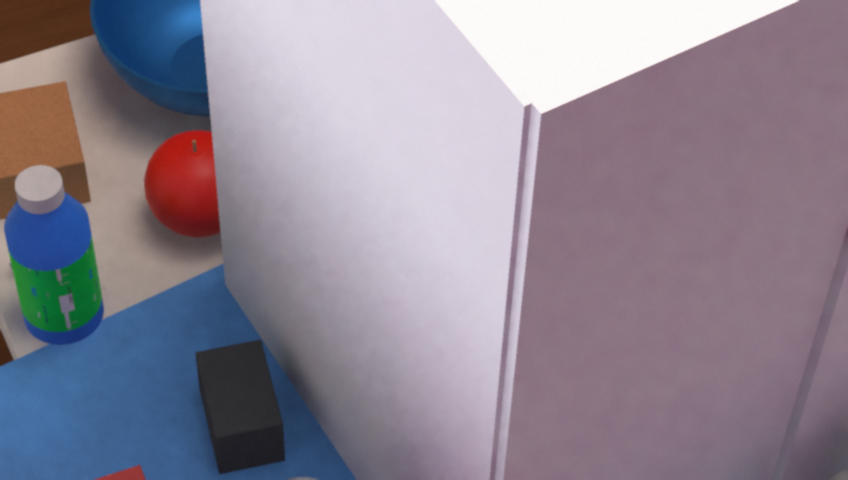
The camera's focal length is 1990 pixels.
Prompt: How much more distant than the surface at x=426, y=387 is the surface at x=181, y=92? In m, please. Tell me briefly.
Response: Something like 0.32 m.

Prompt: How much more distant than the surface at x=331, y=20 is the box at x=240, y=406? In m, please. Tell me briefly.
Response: Something like 0.28 m.

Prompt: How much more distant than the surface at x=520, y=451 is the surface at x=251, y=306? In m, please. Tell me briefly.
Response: Something like 0.31 m.

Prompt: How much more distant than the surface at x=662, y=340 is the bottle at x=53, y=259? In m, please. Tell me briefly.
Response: Something like 0.25 m.

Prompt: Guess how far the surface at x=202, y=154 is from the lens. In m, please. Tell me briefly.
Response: Somewhere near 1.38 m.

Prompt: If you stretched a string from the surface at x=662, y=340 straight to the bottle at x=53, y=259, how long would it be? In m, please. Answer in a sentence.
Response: That's roughly 0.44 m.

